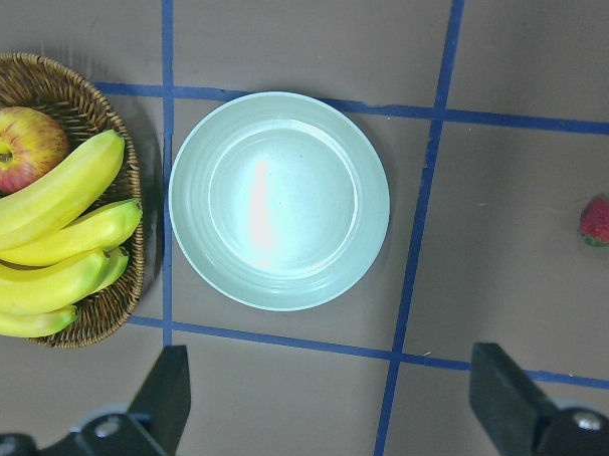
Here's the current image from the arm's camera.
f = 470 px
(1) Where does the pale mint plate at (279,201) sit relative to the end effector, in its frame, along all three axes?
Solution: Left: 3.2 cm, up: 1.7 cm and forward: 27.9 cm
